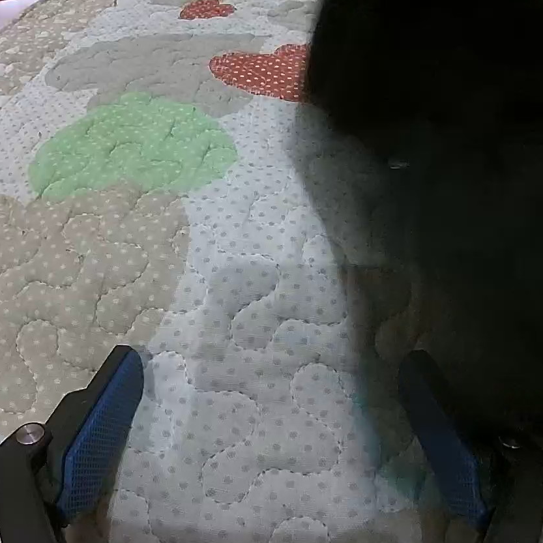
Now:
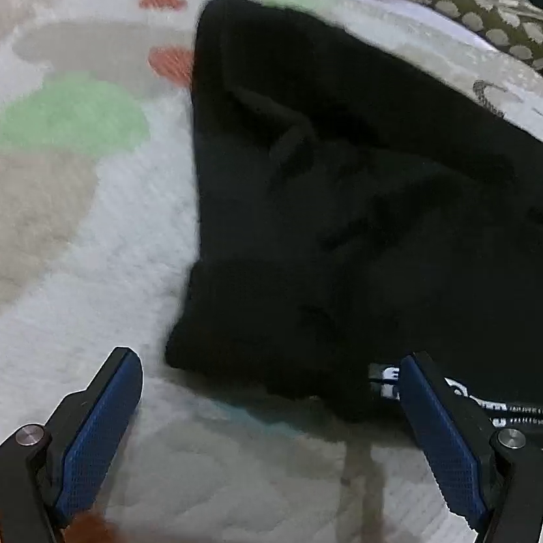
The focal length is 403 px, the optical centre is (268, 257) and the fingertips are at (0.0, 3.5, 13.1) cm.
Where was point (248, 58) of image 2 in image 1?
[323, 53]
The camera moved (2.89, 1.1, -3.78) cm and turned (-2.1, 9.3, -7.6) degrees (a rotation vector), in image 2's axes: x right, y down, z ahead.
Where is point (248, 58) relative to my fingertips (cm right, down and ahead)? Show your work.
In image 1: (323, 53)
Lens distortion: too large to triangulate
Estimated depth ~ 19.6 cm
Right of the camera ~ -1.1 cm
Down from the camera ~ -10.6 cm
From the fingertips = (right, down, depth) - fingertips = (-1.1, -10.6, 19.6) - (0.0, 3.5, 13.1) = (-1.1, -14.1, 6.5) cm
Would the fingertips close on that exact spot? no
